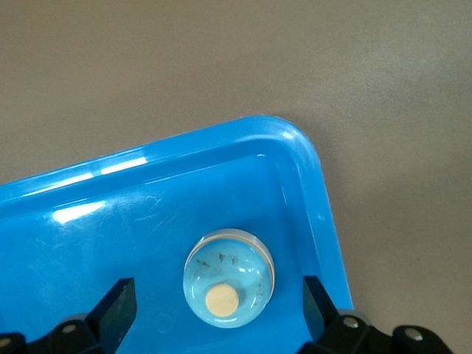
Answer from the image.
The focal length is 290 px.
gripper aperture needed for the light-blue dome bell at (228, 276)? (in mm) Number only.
61
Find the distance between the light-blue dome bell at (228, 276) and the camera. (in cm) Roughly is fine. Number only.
17
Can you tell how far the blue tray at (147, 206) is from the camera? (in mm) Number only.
213
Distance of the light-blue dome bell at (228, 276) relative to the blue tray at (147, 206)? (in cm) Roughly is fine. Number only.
8
